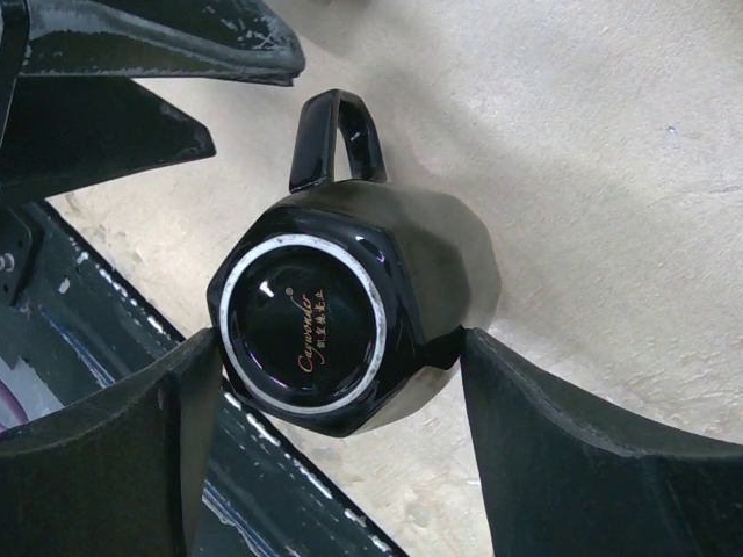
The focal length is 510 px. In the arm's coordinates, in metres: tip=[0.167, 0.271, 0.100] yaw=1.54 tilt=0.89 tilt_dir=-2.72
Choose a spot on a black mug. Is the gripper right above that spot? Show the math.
Black mug: at (358, 277)
Spot straight below the gripper: (342, 338)
Error right in the image: about 0.016 m
Error up in the image: about 0.022 m
Image right, in the arm's axes = (cos(yaw), sin(yaw)) = (cos(1.54), sin(1.54)) = (0.031, 1.000)
Image up, in the arm's axes = (-sin(yaw), cos(yaw)) = (-1.000, 0.031)
Move = error right * image right + error up * image up = 0.016 * (0.031, 1.000) + 0.022 * (-1.000, 0.031) = (-0.022, 0.017) m
New position = tip + move = (0.167, 0.271) + (-0.022, 0.017) = (0.145, 0.288) m
Length of the move = sqrt((-0.022)^2 + 0.017^2) = 0.028 m
Lined up (within 0.02 m)? 0.028 >= 0.02, so no
